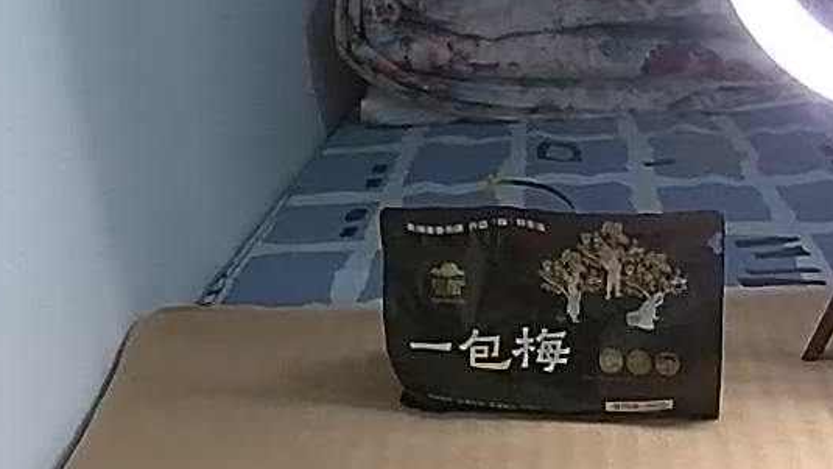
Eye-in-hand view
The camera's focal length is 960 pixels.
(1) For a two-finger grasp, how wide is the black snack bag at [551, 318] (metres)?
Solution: About 0.146 meters.
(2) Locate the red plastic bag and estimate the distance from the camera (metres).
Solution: This image doesn't seem to have a red plastic bag in it.
